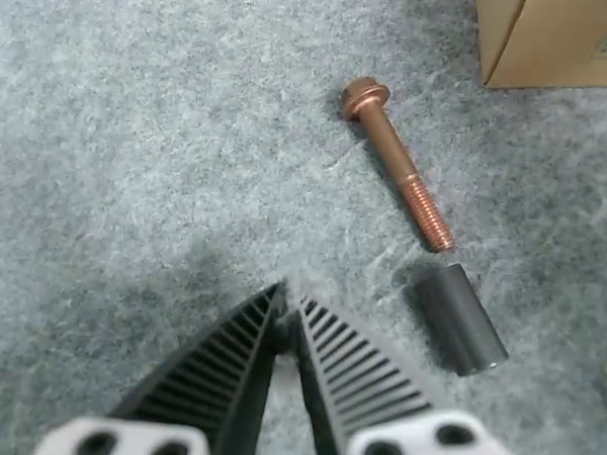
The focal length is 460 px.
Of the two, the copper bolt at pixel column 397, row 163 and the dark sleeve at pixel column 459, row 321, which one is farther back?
copper bolt
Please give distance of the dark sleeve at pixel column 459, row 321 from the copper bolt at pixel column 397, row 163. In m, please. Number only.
0.061
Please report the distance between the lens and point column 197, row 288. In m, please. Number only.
0.171
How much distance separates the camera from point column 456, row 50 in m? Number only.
0.194
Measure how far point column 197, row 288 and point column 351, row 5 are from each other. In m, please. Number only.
0.143
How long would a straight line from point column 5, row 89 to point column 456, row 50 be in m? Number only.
0.203
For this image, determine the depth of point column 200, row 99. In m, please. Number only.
0.198
